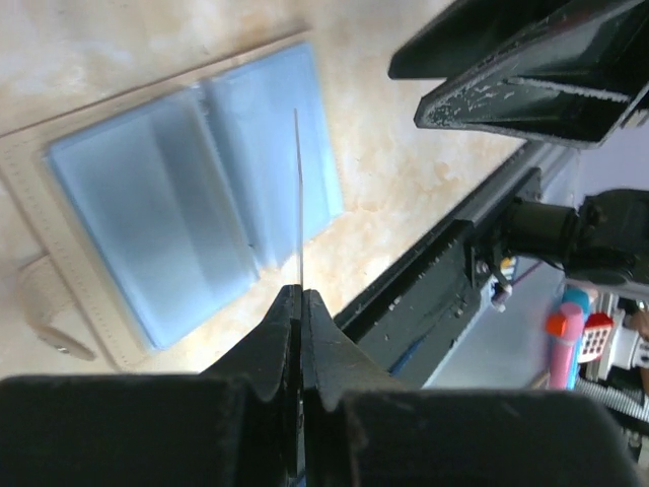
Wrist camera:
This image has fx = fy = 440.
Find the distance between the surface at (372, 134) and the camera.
Roughly 287 mm
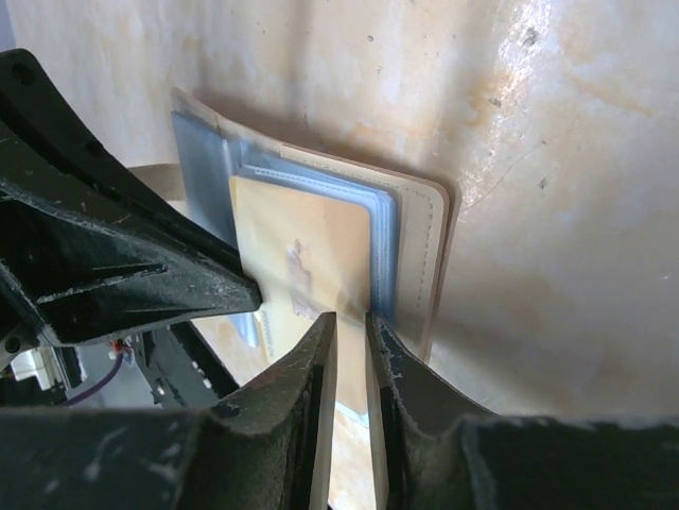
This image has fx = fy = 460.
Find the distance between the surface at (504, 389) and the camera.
Roughly 122 mm
